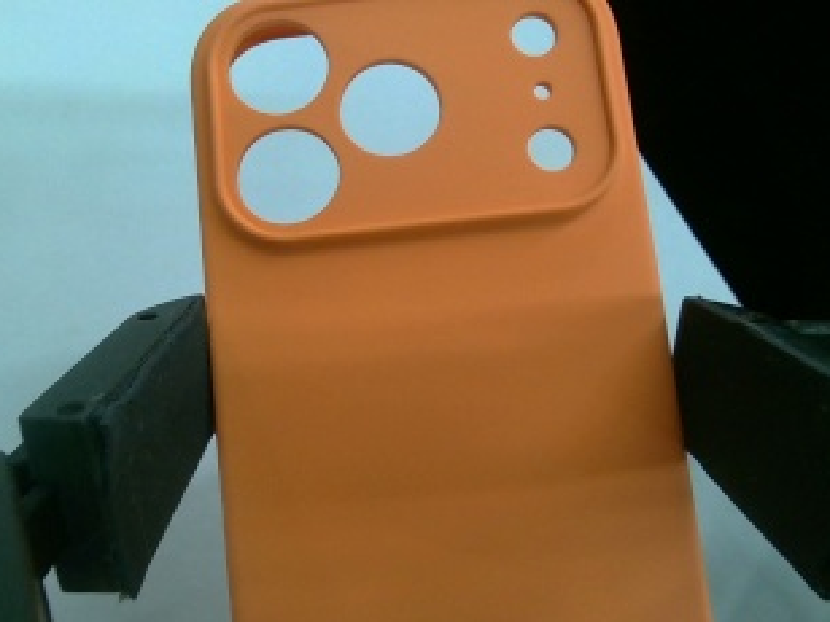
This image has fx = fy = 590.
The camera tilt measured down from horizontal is 44°.
